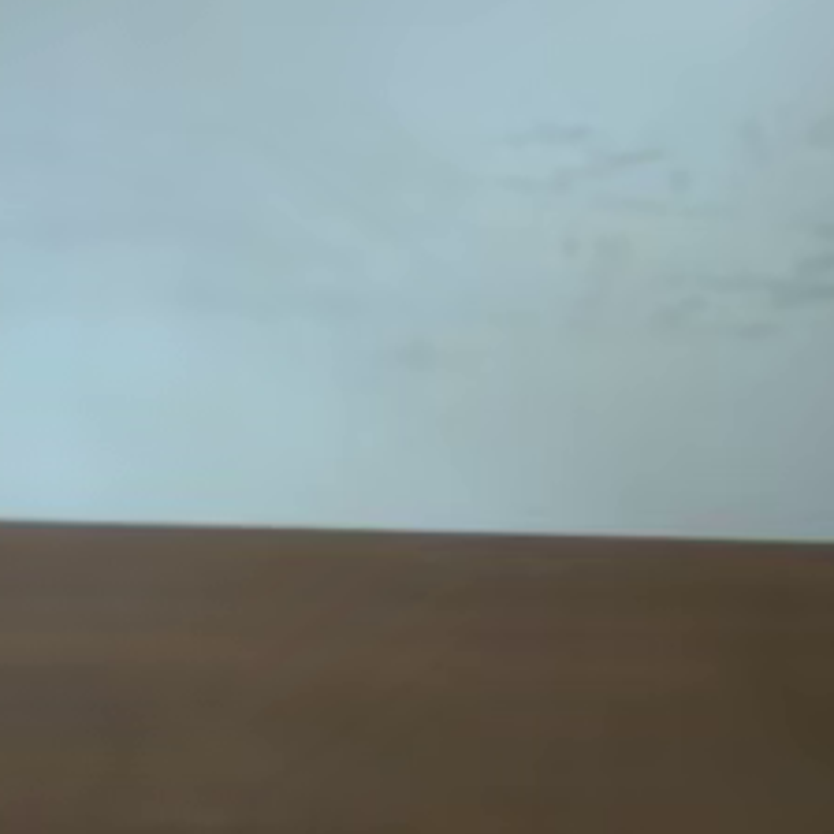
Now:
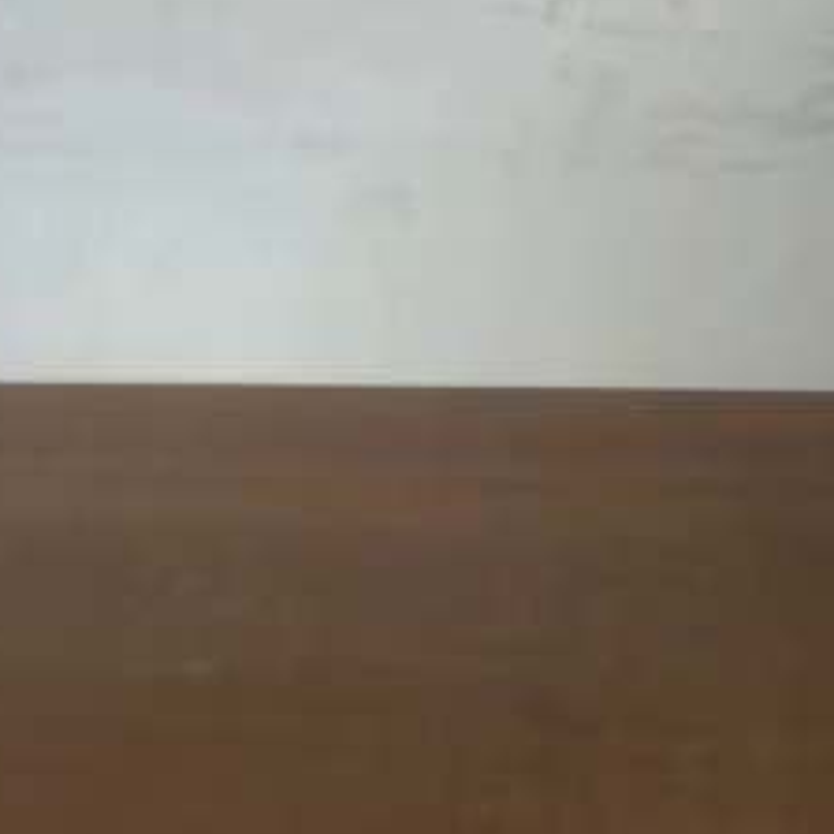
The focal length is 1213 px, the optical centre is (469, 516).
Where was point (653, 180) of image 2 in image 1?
[654, 341]
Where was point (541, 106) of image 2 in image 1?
[548, 271]
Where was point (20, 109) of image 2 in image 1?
[51, 266]
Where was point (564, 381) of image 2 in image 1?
[567, 529]
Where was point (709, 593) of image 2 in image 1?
[708, 750]
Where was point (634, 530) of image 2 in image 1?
[635, 684]
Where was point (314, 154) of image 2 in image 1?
[330, 312]
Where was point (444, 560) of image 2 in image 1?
[450, 712]
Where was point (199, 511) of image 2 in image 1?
[210, 658]
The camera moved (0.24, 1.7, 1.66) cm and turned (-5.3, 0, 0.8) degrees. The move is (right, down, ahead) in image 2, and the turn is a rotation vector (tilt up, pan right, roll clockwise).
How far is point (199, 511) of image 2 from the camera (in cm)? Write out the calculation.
Same point in image 1: (210, 658)
Lens distortion: small
Without the rotation = (210, 658) rotated by (5.3, 0, -0.8) degrees = (213, 549)
Disparity in y = 549 − 511 = 38 px
Pixels from centre = 549 − 516 = 33 px
Depth = (focal length × move down − pixels from centre × move ahead) ÷ disparity = (1213 × 1.7 − 33 × 1.66) ÷ 38 = (2062.1 − 54.78) ÷ 38 = 2007.32 ÷ 38 = 52.8 cm
